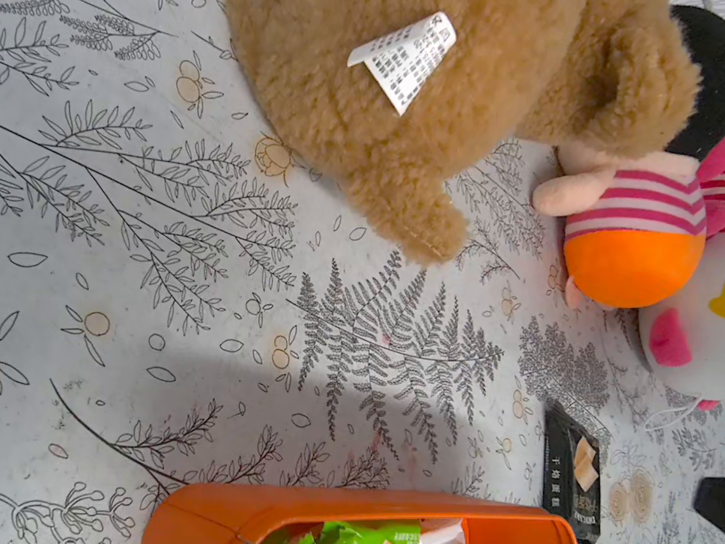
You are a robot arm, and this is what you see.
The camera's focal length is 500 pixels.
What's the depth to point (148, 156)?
18.7 cm.

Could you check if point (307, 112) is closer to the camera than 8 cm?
No.

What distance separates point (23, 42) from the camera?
16.1 cm.

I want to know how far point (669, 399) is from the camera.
50.6 cm.

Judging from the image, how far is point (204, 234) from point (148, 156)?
3.4 cm.

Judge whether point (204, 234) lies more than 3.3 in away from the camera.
Yes.

